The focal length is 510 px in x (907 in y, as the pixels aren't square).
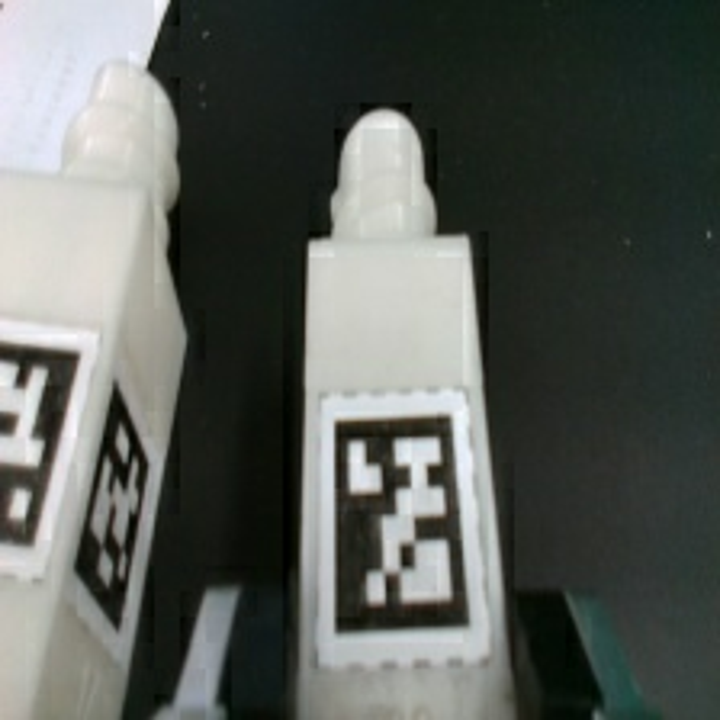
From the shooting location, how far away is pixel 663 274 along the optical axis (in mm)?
134

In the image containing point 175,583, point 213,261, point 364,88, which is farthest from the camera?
point 364,88

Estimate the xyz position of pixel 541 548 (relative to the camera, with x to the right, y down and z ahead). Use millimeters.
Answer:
(38, 23, 109)

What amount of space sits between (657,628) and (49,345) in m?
0.118

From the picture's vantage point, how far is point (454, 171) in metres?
0.142

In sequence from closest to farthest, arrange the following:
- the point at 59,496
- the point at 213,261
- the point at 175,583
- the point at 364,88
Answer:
the point at 59,496, the point at 175,583, the point at 213,261, the point at 364,88

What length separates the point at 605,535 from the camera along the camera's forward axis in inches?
4.34

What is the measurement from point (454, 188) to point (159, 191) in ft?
0.249

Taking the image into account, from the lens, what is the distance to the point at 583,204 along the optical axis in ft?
0.461

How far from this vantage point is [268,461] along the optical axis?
4.39 inches

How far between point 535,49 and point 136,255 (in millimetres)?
124

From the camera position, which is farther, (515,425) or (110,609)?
(515,425)

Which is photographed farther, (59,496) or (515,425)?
(515,425)

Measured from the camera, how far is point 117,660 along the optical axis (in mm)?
90

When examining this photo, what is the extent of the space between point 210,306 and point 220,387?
1.3cm

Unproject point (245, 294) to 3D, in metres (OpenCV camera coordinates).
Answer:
(-0.029, -0.008, 0.125)

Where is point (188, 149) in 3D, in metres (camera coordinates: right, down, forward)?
(-0.048, -0.032, 0.139)

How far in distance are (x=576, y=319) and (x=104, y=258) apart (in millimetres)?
106

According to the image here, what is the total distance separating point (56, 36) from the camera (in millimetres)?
152

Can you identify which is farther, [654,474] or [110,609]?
[654,474]

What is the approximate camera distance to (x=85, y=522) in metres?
0.079

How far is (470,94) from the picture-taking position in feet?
0.500

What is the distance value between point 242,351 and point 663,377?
102mm
